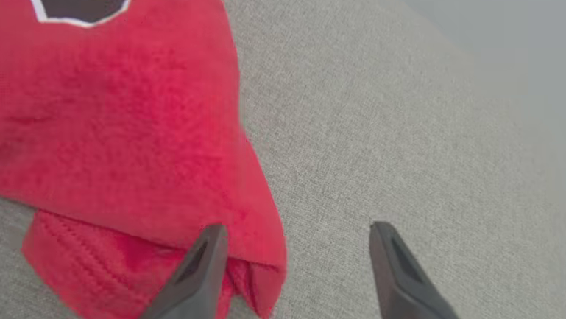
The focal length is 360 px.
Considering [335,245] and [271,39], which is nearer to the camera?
[335,245]

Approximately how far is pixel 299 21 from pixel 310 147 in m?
0.089

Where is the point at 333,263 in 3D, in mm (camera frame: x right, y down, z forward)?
(23, 48, 164)

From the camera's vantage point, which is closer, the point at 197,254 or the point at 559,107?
the point at 197,254

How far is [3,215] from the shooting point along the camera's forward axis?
0.394ft

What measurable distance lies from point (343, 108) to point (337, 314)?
11.4 centimetres

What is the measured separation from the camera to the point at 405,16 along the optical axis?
313mm

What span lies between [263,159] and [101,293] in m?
0.087

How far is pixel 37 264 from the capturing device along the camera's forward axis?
0.116 m

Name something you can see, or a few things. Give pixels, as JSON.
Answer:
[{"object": "jersey", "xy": [80, 91]}]

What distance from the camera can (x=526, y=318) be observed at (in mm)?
208

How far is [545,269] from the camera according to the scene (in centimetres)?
24.0

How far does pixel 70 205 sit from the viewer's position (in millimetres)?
118

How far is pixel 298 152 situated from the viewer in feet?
0.598

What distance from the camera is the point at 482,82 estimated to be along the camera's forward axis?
0.319 m

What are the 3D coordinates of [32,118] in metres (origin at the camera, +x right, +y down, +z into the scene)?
(-0.077, -0.012, 0.114)

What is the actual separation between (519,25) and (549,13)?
0.039 m

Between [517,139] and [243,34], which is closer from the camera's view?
[243,34]
